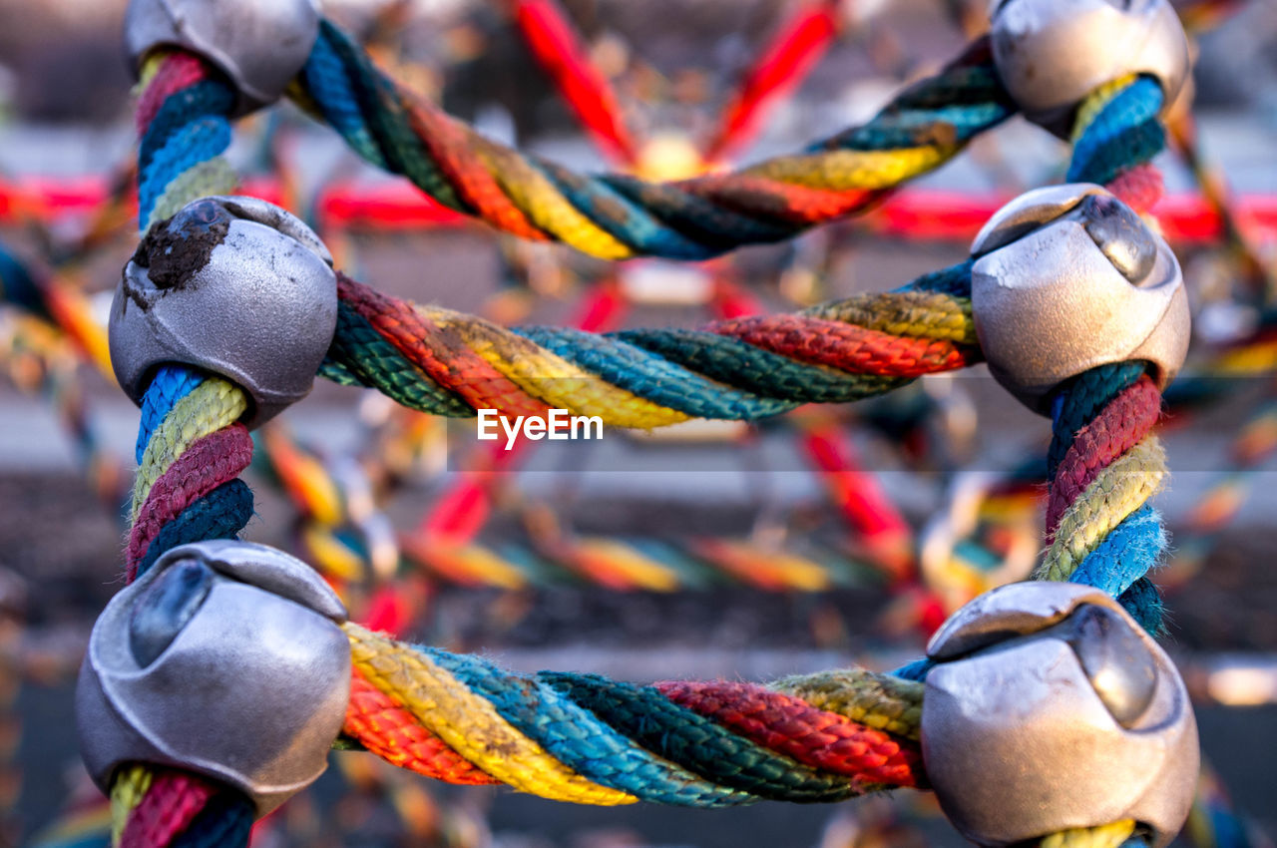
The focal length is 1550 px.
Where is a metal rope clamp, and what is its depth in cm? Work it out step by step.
Pixel: (218, 671)
Edges: (76, 700), (349, 646)
Apparent size = √((349 − 76)² + (700 − 646)²) = 278 px
Physical size ≈ 4.8 cm
Depth = focal length × physical size / apparent size = 1550 × 4.8 / 278 = 26.8 cm
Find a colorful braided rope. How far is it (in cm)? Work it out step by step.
Pixel: (631, 200)
Edges: (299, 103), (999, 123)
Apparent size = √((999 − 299)² + (123 − 103)²) = 700 px
Physical size ≈ 16.0 cm
Depth = focal length × physical size / apparent size = 1550 × 16.0 / 700 = 35.4 cm
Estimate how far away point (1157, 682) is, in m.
0.272
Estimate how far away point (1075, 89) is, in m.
0.336
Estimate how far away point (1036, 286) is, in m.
0.302
